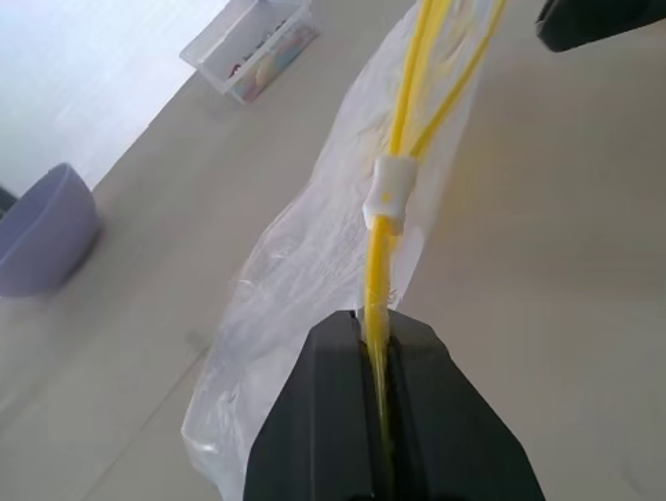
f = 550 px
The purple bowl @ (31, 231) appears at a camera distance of 428 mm.
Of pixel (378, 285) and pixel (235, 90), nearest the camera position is pixel (378, 285).
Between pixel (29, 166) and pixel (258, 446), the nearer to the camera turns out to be pixel (258, 446).
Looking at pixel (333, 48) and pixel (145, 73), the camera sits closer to pixel (333, 48).
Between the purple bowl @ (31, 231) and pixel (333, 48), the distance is 282 mm.
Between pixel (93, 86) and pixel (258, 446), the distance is 862 mm.
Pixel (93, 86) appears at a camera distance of 807 mm.
